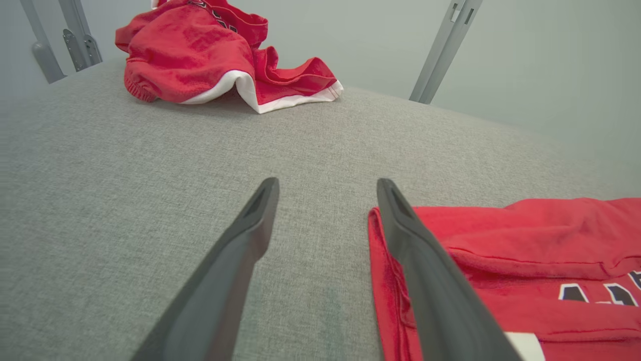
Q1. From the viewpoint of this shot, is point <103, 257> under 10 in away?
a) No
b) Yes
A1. b

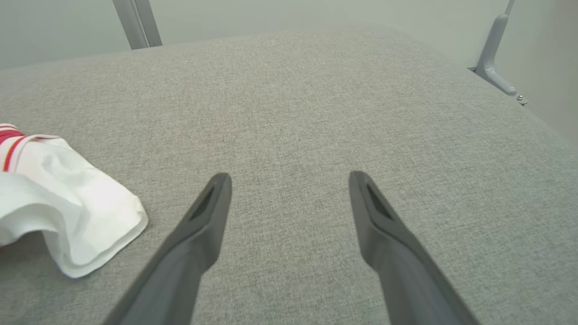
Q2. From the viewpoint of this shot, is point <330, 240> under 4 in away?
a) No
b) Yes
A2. a

